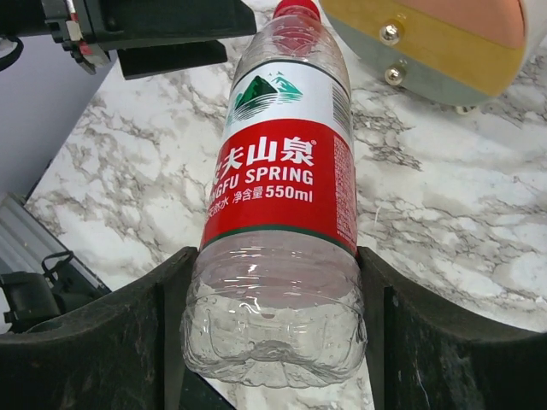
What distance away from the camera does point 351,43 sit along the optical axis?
0.445 meters

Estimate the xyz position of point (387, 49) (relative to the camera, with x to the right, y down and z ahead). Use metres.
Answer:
(0.125, -0.170, 0.399)

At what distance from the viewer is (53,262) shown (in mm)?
618

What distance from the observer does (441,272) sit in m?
0.414

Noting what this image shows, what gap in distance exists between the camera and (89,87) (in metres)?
0.695

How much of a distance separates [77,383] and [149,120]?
23.63 inches

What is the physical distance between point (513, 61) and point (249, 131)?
26.1cm

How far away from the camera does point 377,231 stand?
1.473 feet

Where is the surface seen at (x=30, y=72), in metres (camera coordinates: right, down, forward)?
(-0.392, -0.214, 0.614)

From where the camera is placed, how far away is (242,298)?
106 millimetres

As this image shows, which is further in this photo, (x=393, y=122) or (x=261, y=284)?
(x=393, y=122)

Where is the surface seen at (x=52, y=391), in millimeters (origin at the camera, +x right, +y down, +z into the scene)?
(-34, 29, 59)

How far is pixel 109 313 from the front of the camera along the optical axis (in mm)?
84

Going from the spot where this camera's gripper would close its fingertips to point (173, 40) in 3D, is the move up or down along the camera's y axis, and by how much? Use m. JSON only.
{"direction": "up", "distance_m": 0.102}

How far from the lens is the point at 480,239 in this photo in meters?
0.406

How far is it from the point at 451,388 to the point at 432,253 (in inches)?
15.57

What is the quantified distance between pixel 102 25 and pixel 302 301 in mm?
152

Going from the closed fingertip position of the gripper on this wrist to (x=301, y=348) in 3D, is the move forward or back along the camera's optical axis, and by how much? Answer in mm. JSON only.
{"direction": "back", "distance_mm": 45}

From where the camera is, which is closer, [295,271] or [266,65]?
[295,271]

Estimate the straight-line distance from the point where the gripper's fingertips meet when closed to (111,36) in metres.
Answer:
0.125

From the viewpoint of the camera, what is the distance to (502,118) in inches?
16.65

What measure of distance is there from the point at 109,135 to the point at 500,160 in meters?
0.587

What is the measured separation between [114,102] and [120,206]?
187mm

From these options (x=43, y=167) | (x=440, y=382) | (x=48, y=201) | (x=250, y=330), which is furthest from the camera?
(x=43, y=167)

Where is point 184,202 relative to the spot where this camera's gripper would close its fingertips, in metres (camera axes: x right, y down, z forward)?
(-0.133, -0.024, 0.409)

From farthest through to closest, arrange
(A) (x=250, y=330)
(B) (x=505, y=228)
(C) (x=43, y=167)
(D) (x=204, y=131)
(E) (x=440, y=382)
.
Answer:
(C) (x=43, y=167)
(D) (x=204, y=131)
(B) (x=505, y=228)
(A) (x=250, y=330)
(E) (x=440, y=382)

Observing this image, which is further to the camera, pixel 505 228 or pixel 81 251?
pixel 81 251
